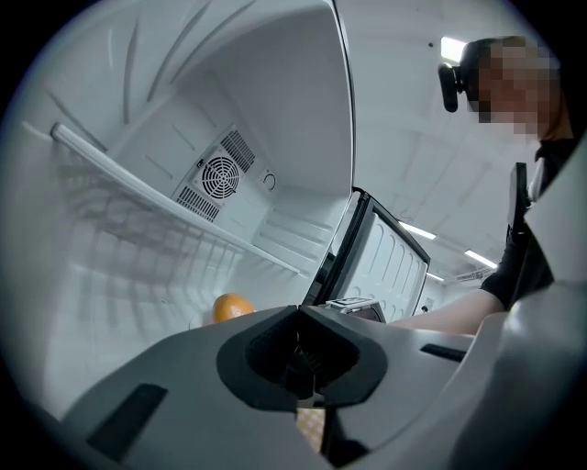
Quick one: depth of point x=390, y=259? Its depth is about 357 millimetres.
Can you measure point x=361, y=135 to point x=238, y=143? Estimated: 2940 millimetres.
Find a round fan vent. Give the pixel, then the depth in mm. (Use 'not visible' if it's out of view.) x=221, y=173, 239 millimetres
